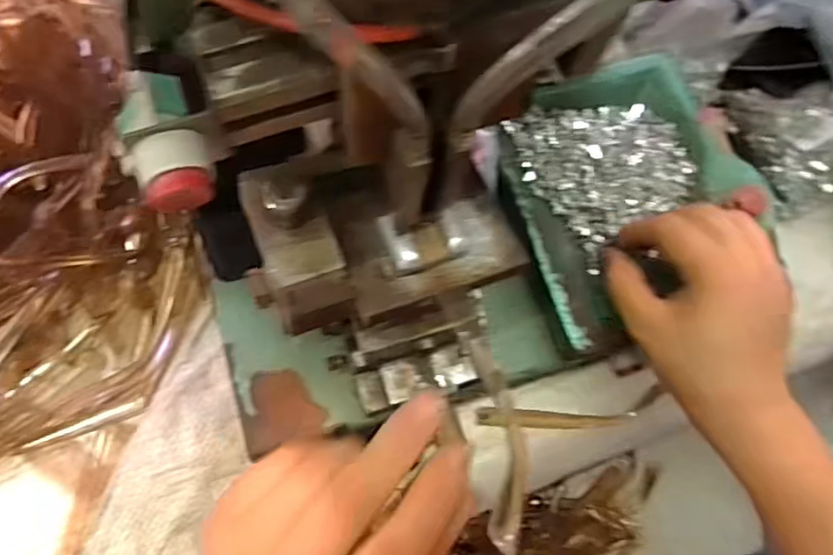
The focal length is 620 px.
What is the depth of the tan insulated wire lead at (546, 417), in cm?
42.4
